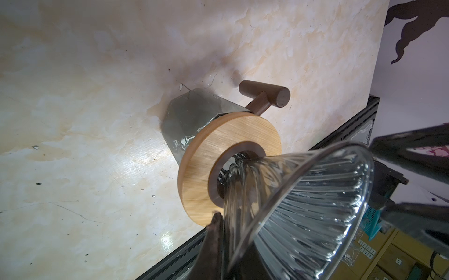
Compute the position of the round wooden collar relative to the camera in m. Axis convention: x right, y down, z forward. [0.009, -0.002, 0.119]
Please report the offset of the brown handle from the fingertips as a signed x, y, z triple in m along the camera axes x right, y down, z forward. [0.043, -0.087, 0.063]
